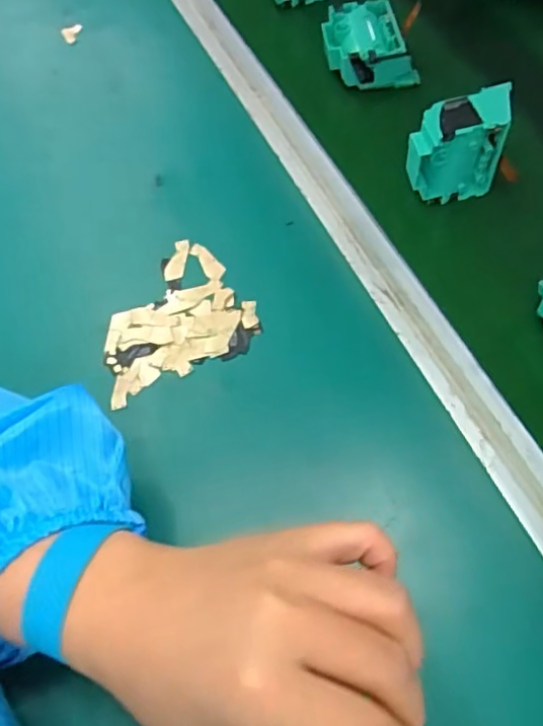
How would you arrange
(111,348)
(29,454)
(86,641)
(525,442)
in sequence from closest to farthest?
(86,641), (29,454), (525,442), (111,348)

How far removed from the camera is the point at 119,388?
429 millimetres

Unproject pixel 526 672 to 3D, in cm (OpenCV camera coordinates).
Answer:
(13.5, 16.3, 34.2)

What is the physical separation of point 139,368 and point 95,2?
1.429 ft

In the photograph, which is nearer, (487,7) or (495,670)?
(495,670)

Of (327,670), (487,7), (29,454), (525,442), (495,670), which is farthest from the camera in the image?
(487,7)

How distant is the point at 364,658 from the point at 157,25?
59.6 cm

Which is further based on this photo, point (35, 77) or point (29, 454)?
point (35, 77)

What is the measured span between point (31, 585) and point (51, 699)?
11.4 cm

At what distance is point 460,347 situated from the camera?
0.424 m

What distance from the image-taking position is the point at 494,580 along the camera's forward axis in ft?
1.206

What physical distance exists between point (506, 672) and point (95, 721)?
0.713ft

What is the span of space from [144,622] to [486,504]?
22.1 cm

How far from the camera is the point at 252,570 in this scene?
0.803 feet

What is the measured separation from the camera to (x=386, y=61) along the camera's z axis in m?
0.521

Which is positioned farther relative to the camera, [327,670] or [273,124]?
[273,124]

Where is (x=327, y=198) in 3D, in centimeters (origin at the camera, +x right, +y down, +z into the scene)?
(4.5, -13.0, 49.0)

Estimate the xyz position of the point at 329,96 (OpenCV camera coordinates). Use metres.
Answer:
(0.054, -0.249, 0.574)

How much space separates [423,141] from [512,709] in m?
0.347

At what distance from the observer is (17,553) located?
0.926 ft

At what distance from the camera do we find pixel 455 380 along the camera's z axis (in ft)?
1.349

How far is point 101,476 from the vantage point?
0.320m

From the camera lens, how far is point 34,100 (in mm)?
583
